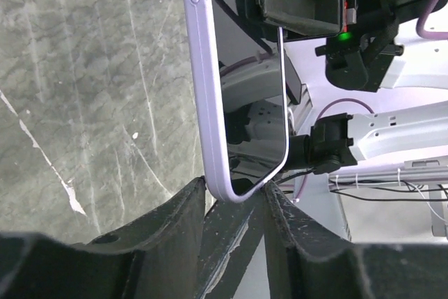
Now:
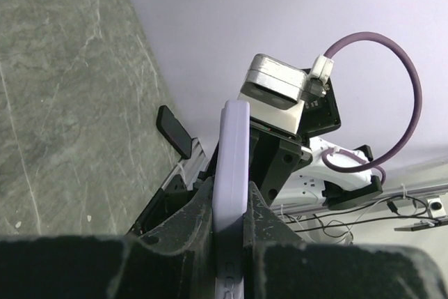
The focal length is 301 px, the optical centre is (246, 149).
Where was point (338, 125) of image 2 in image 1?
moved
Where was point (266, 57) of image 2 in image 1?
moved
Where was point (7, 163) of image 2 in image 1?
[125, 63]
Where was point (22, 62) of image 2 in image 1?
out of view
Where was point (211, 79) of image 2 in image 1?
hidden
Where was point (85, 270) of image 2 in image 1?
on the gripper
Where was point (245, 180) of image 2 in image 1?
moved
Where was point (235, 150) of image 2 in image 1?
moved
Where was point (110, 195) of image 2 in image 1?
hidden
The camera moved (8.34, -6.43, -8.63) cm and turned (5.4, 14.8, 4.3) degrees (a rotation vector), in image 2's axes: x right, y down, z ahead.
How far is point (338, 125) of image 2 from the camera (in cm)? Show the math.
Match in image 1: it moved, so can't triangulate
Depth by eye ~ 32.8 cm
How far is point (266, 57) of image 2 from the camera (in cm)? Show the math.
Match in image 1: it moved, so can't triangulate
Depth by eye ~ 21.7 cm
